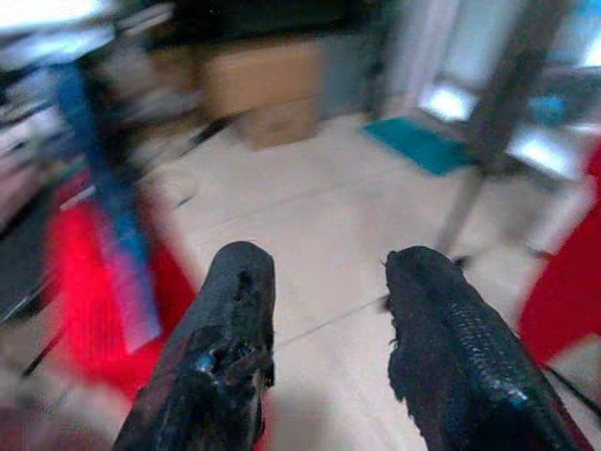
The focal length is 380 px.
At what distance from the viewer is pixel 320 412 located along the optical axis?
878mm

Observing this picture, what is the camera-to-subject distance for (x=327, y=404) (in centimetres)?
89.1

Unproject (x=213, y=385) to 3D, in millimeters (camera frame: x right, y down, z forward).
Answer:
(-14, 26, 60)

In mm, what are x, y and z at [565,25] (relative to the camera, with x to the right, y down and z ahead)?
(599, -440, 855)

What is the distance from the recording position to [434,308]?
7.1 cm

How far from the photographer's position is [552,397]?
0.204ft

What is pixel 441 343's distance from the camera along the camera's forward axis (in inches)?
2.72

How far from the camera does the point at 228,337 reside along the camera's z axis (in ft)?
0.211

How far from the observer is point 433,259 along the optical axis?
84mm

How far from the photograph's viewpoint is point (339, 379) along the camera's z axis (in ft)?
3.052

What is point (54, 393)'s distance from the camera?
35.03 inches
